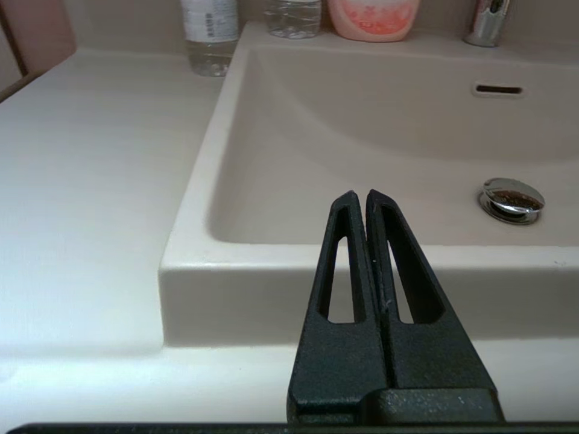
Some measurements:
pixel column 300, row 174 distance to camera (centimeters): 36.7
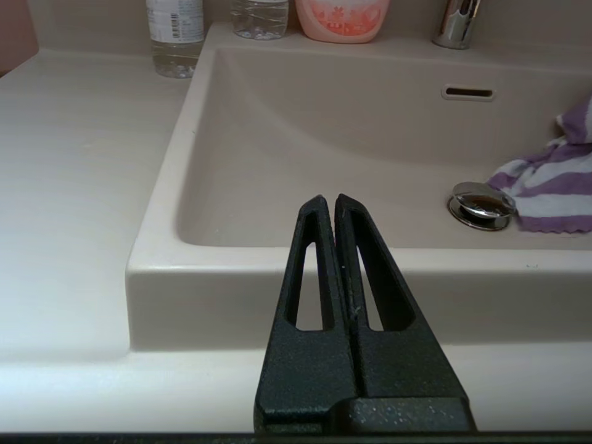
pixel column 25, row 353 distance to camera (centimeters): 19.4
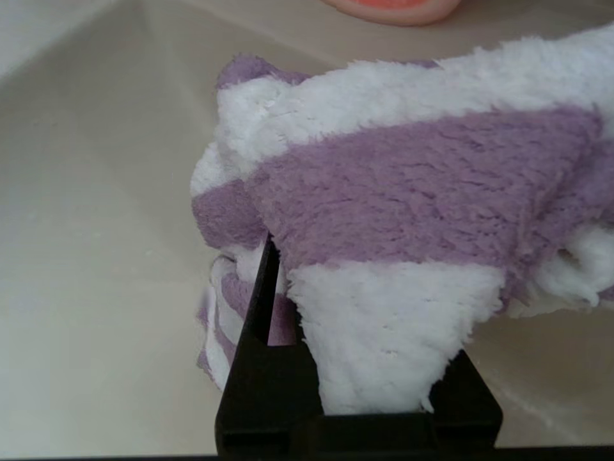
pixel column 163, row 100 distance to camera (centimeters): 26.5
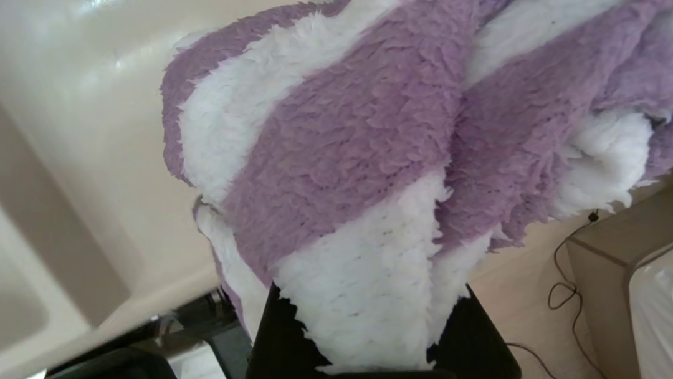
pixel column 64, row 25 distance to camera (centimeters): 25.0
